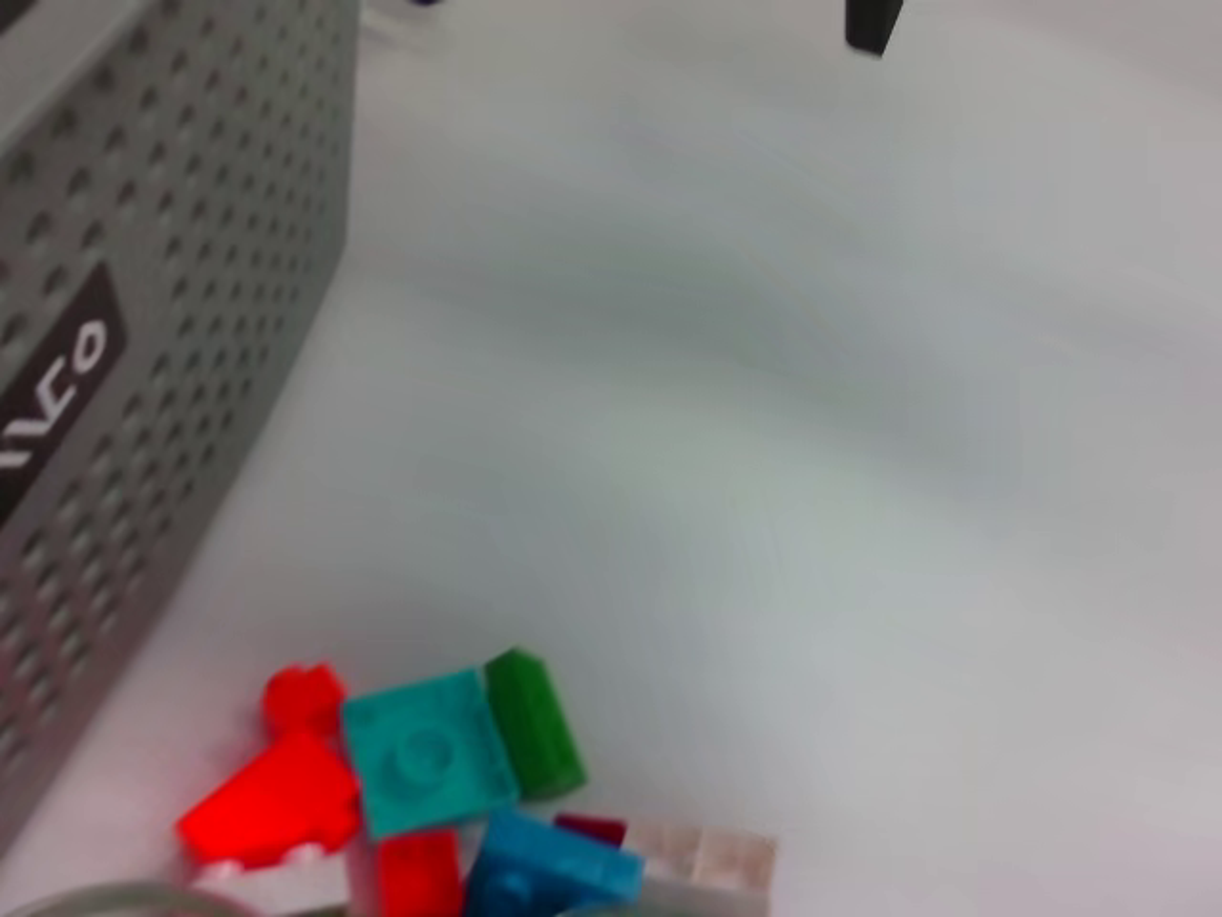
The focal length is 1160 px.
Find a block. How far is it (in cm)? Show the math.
Pixel: (426, 749)
Edge pixels: (357, 772), (500, 736)
Apparent span = √((500 - 357)² + (772 - 736)²) = 147 px
True span ≈ 3.1 cm
Distance = focal length × true span / apparent span = 1160 × 3.1 / 147 = 24.5 cm
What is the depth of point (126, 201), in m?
0.177
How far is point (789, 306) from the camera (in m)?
0.364
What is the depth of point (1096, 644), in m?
0.311
